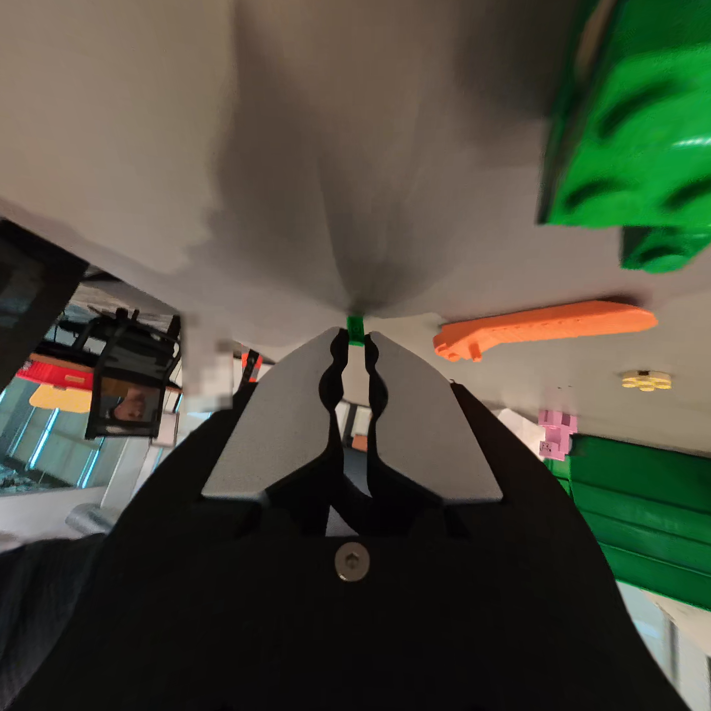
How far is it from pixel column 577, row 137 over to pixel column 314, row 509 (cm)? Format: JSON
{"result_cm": 8.1}
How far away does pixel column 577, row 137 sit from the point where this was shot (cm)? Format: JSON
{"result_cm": 2.7}
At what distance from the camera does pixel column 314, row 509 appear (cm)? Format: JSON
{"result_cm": 7.5}
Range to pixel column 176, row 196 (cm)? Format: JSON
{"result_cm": 9.2}
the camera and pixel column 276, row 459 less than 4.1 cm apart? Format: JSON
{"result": false}
